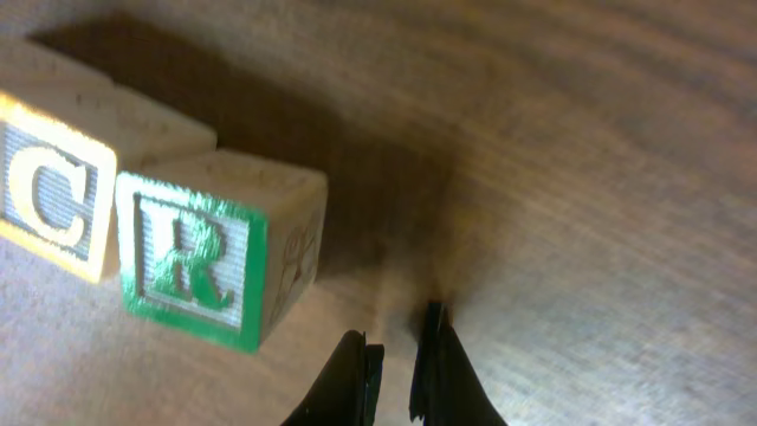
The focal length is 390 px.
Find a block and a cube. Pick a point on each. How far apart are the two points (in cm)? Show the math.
Block: pixel (221, 211), depth: about 6.7 cm
Cube: pixel (32, 65), depth: about 8.6 cm
Gap in the image plane: about 6.0 cm
Depth gap = 8.6 - 6.7 = 1.9 cm
Total distance = sqrt(gap in the image plane^2 + depth gap^2) = sqrt(6.0^2 + 1.9^2) = 6.3 cm
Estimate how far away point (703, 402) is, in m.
0.088
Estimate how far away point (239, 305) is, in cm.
7.2
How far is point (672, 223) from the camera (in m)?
0.077
